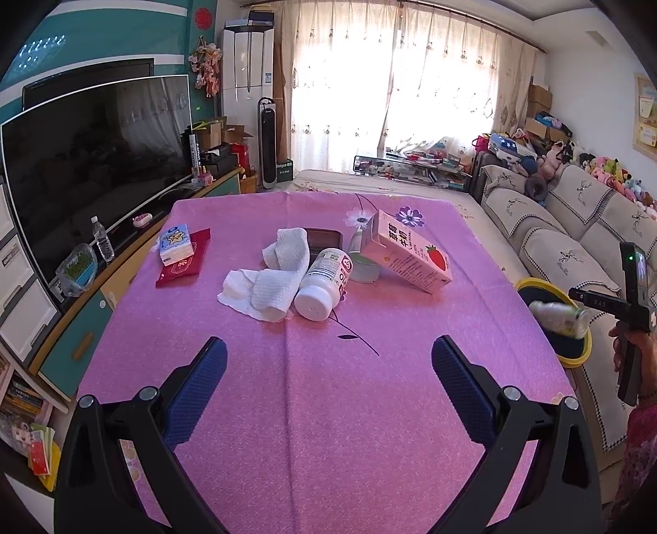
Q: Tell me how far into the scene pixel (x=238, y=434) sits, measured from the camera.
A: About 16.9cm
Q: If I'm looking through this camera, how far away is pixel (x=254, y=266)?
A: About 34.2cm
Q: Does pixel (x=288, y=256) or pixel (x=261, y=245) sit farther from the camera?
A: Pixel (x=261, y=245)
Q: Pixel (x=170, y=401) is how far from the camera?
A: About 6.1cm
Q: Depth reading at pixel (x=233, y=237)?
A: About 39.8cm
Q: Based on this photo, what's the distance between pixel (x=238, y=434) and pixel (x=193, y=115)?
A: About 240.0cm
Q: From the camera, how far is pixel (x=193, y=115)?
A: About 169.1cm
